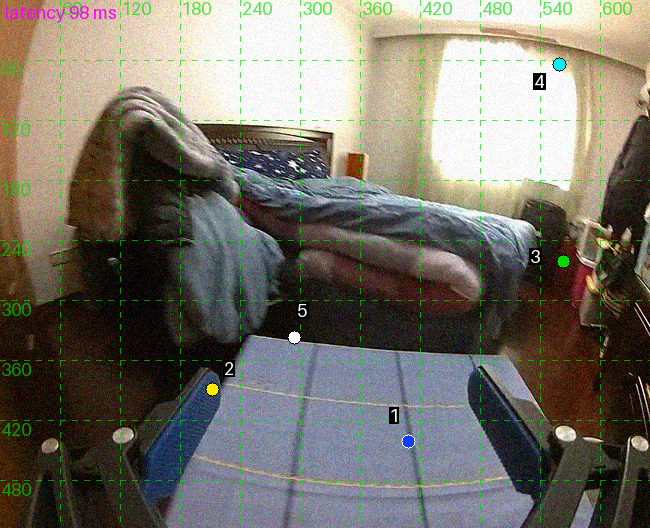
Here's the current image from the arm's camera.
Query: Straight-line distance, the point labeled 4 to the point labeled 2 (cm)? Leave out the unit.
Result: 359.9
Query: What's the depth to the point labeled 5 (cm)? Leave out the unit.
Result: 102.8
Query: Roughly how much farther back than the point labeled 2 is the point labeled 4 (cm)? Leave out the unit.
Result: 178.9
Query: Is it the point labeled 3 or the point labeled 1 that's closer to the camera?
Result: point labeled 1
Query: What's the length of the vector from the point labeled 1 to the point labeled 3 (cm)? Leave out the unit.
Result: 277.0
